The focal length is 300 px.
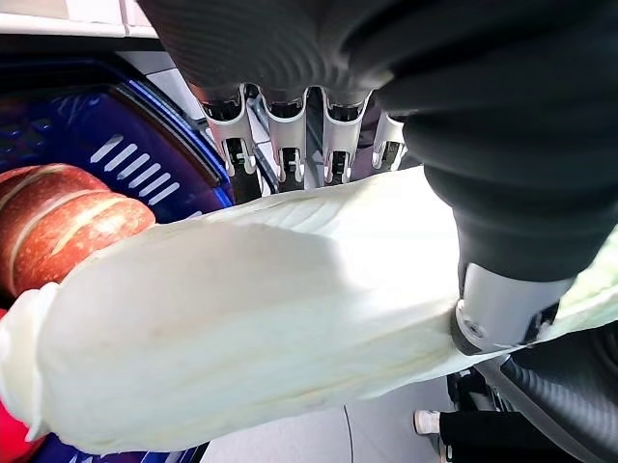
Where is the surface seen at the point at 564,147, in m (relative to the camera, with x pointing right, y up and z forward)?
(0.035, 0.014, 0.042)

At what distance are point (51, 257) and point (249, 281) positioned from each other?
0.25 m

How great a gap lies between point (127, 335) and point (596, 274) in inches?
6.99

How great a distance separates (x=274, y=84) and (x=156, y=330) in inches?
3.79

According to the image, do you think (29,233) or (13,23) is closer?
(13,23)

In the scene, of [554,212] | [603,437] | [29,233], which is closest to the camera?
[554,212]

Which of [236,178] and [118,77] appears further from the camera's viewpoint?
[118,77]

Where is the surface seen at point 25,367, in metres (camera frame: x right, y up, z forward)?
(-0.112, -0.046, 0.116)

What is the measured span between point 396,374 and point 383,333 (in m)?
0.02

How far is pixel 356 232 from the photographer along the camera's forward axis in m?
0.12

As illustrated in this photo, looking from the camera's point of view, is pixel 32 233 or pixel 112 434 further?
pixel 32 233

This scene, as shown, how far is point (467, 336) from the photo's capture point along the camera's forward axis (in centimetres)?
9.9

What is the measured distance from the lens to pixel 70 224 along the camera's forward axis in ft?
0.89

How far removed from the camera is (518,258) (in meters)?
0.07

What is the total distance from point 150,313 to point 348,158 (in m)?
0.11

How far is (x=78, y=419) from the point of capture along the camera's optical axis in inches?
4.23

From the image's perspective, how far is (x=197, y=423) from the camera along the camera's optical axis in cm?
11.9

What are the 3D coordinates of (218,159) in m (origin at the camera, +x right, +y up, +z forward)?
(-0.118, 0.112, 0.375)

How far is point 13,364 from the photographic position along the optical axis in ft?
0.38

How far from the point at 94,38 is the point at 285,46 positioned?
18.7 centimetres

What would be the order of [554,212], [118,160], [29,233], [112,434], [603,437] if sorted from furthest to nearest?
1. [118,160]
2. [29,233]
3. [603,437]
4. [112,434]
5. [554,212]

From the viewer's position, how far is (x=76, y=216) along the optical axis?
27.5 centimetres

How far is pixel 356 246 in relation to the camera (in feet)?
0.40
